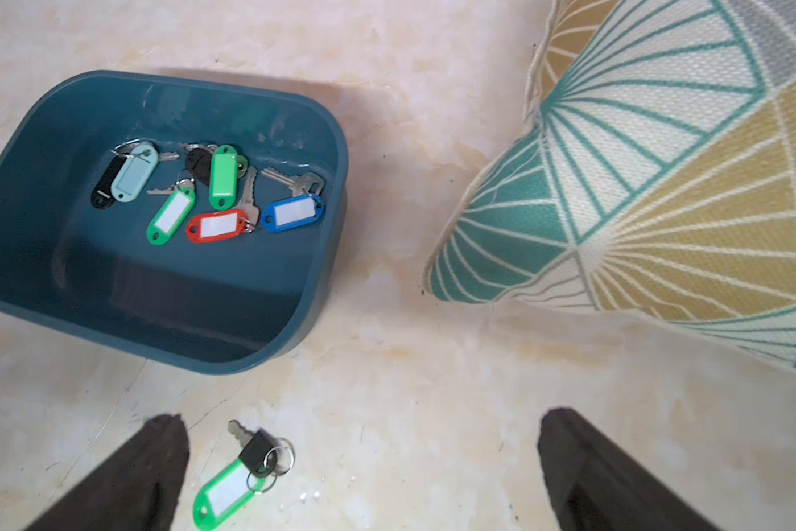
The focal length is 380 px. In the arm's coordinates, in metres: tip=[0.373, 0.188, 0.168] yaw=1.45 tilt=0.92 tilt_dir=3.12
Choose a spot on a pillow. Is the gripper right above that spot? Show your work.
Pillow: pixel (695, 126)
Going straight down, the gripper lands at: (394, 431)
Error right in the image: about 0.117 m
Error up in the image: about 0.093 m
Image right, in the arm's axes = (cos(yaw), sin(yaw)) = (cos(1.45), sin(1.45)) = (0.121, 0.993)
Image up, in the arm's axes = (-sin(yaw), cos(yaw)) = (-0.993, 0.121)
Move = error right * image right + error up * image up = 0.117 * (0.121, 0.993) + 0.093 * (-0.993, 0.121) = (-0.078, 0.127) m
Goal = tip + move = (0.373, 0.188) + (-0.078, 0.127) = (0.295, 0.315) m
Length of the move = sqrt((-0.078)^2 + 0.127^2) = 0.149 m
Lined up (within 0.02 m)? 0.149 >= 0.02, so no
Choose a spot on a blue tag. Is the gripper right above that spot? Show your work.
Blue tag: pixel (294, 212)
Going straight down, the gripper lands at: (394, 431)
Error right in the image: about -0.070 m
Error up in the image: about 0.138 m
Image right, in the arm's axes = (cos(yaw), sin(yaw)) = (cos(1.45), sin(1.45)) = (0.121, 0.993)
Image up, in the arm's axes = (-sin(yaw), cos(yaw)) = (-0.993, 0.121)
Move = error right * image right + error up * image up = -0.070 * (0.121, 0.993) + 0.138 * (-0.993, 0.121) = (-0.146, -0.053) m
Goal = tip + move = (0.373, 0.188) + (-0.146, -0.053) = (0.227, 0.135) m
Length of the move = sqrt((-0.146)^2 + (-0.053)^2) = 0.155 m
Lined up (within 0.02 m)? 0.155 >= 0.02, so no
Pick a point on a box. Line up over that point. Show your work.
Box: pixel (35, 254)
Going straight down, the gripper lands at: (394, 431)
Error right in the image: about -0.265 m
Error up in the image: about 0.108 m
Image right, in the arm's axes = (cos(yaw), sin(yaw)) = (cos(1.45), sin(1.45)) = (0.121, 0.993)
Image up, in the arm's axes = (-sin(yaw), cos(yaw)) = (-0.993, 0.121)
Move = error right * image right + error up * image up = -0.265 * (0.121, 0.993) + 0.108 * (-0.993, 0.121) = (-0.139, -0.250) m
Goal = tip + move = (0.373, 0.188) + (-0.139, -0.250) = (0.234, -0.062) m
Length of the move = sqrt((-0.139)^2 + (-0.250)^2) = 0.286 m
Lined up already (within 0.02 m)? 0.286 >= 0.02, so no
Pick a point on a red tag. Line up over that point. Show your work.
Red tag: pixel (217, 226)
Going straight down, the gripper lands at: (394, 431)
Error right in the image: about -0.131 m
Error up in the image: about 0.129 m
Image right, in the arm's axes = (cos(yaw), sin(yaw)) = (cos(1.45), sin(1.45)) = (0.121, 0.993)
Image up, in the arm's axes = (-sin(yaw), cos(yaw)) = (-0.993, 0.121)
Move = error right * image right + error up * image up = -0.131 * (0.121, 0.993) + 0.129 * (-0.993, 0.121) = (-0.144, -0.114) m
Goal = tip + move = (0.373, 0.188) + (-0.144, -0.114) = (0.229, 0.074) m
Length of the move = sqrt((-0.144)^2 + (-0.114)^2) = 0.184 m
Lined up already (within 0.02 m)? 0.184 >= 0.02, so no
